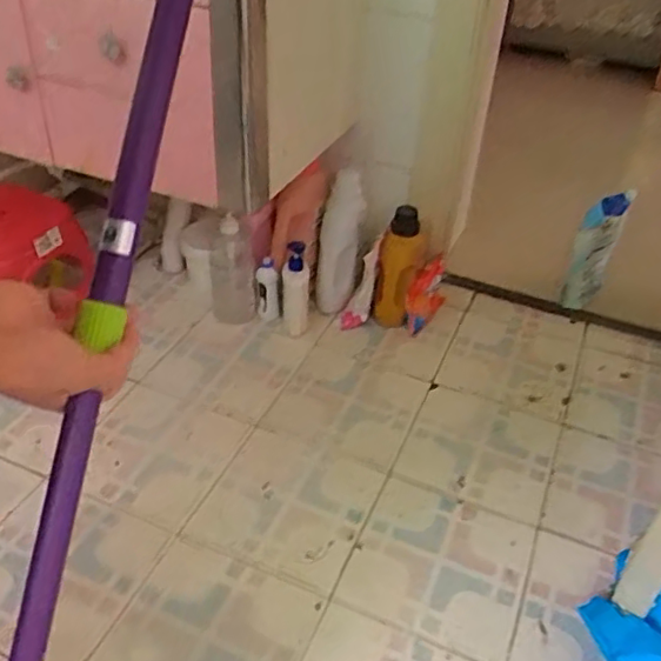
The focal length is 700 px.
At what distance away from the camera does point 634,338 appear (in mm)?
1299

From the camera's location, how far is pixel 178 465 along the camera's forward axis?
3.648ft

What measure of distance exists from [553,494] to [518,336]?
349 millimetres

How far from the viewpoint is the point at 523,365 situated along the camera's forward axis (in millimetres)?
1247

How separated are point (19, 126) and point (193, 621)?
851 mm

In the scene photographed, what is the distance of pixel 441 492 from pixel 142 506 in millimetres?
454

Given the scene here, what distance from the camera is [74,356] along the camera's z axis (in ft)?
1.40

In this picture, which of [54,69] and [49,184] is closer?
[54,69]

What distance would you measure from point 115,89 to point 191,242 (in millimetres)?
384

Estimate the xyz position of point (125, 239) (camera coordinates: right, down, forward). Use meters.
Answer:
(-0.138, -0.061, 0.472)

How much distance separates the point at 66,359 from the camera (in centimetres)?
42.1

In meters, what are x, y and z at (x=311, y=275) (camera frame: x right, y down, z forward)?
(-0.038, -0.108, 1.379)

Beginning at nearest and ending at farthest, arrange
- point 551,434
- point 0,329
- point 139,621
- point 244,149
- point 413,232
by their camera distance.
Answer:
point 0,329 → point 139,621 → point 244,149 → point 551,434 → point 413,232

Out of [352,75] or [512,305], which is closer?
[352,75]

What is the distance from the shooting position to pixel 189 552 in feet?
3.27

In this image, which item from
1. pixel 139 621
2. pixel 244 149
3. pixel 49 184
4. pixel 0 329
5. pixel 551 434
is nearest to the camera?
pixel 0 329

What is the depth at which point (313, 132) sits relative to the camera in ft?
4.05

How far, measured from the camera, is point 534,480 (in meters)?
1.06

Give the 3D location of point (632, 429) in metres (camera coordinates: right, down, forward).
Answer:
(0.471, 0.155, 1.096)

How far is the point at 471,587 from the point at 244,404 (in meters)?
0.48

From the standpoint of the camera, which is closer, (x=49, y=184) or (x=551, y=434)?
(x=551, y=434)

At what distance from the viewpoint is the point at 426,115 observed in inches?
53.42

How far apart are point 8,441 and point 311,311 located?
58.8cm
